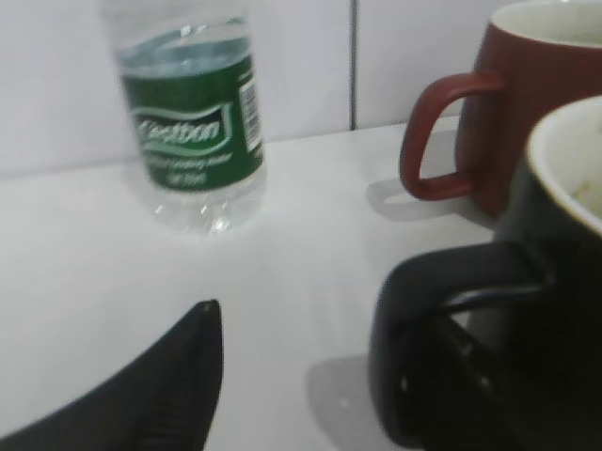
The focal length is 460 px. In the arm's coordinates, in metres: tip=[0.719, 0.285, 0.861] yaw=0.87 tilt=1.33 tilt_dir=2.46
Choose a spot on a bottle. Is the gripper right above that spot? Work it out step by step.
Bottle: pixel (182, 51)
Where the gripper would land: (320, 412)
Error right in the image ≈ -0.043 m
Error up in the image ≈ 0.096 m
Image right, in the arm's axes = (cos(yaw), sin(yaw)) = (cos(0.87), sin(0.87)) = (0.645, 0.764)
Image up, in the arm's axes = (-sin(yaw), cos(yaw)) = (-0.764, 0.645)
Move = error right × image right + error up × image up = -0.043 × (0.645, 0.764) + 0.096 × (-0.764, 0.645) = (-0.101, 0.029) m
New position = tip + move = (0.719, 0.285) + (-0.101, 0.029) = (0.618, 0.314) m
Distance to move = √((-0.101)² + 0.029²) = 0.105 m
Lined up (within 0.02 m)? 0.105 ≥ 0.02, so no
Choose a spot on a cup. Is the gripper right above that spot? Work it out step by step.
Cup: pixel (538, 65)
Where the gripper would land: (320, 412)
Error right in the image ≈ 0.086 m
Error up in the image ≈ 0.089 m
Image right, in the arm's axes = (cos(yaw), sin(yaw)) = (cos(0.87), sin(0.87)) = (0.645, 0.764)
Image up, in the arm's axes = (-sin(yaw), cos(yaw)) = (-0.764, 0.645)
Move = error right × image right + error up × image up = 0.086 × (0.645, 0.764) + 0.089 × (-0.764, 0.645) = (-0.013, 0.123) m
New position = tip + move = (0.719, 0.285) + (-0.013, 0.123) = (0.706, 0.408) m
Distance to move = √((-0.013)² + 0.123²) = 0.124 m
Lined up (within 0.02 m)? 0.124 ≥ 0.02, so no
